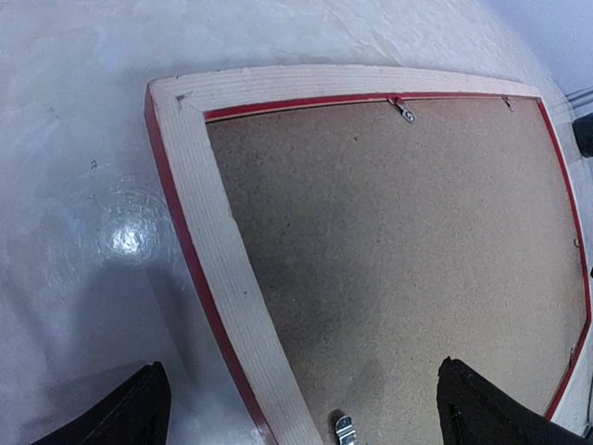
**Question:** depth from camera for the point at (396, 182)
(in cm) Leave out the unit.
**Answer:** 16.0

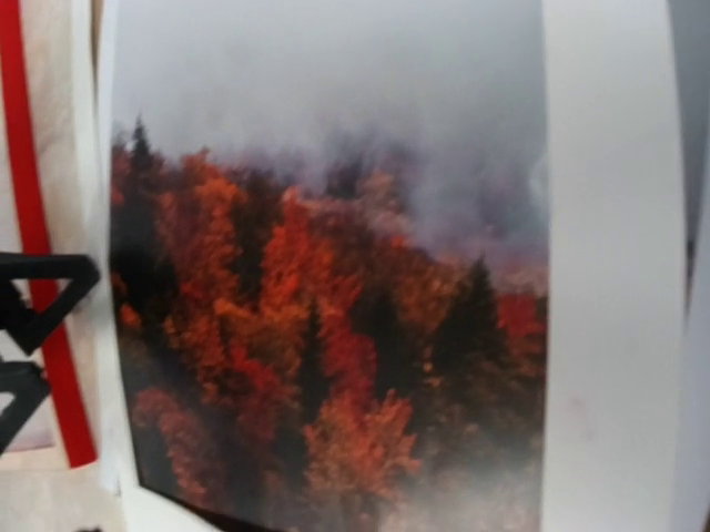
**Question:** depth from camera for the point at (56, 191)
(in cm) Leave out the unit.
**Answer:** 34.0

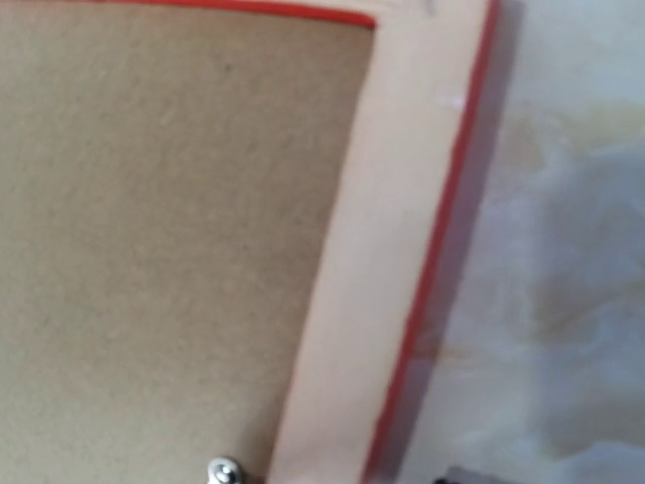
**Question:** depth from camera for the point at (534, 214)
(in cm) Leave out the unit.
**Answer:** 8.7

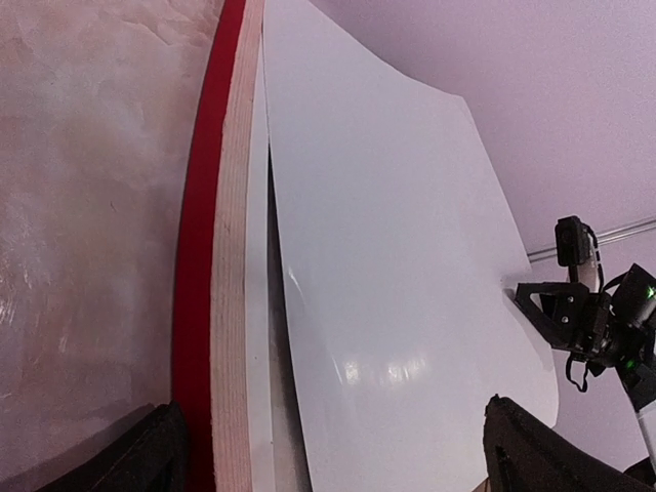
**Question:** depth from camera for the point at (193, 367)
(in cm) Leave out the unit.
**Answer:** 10.4

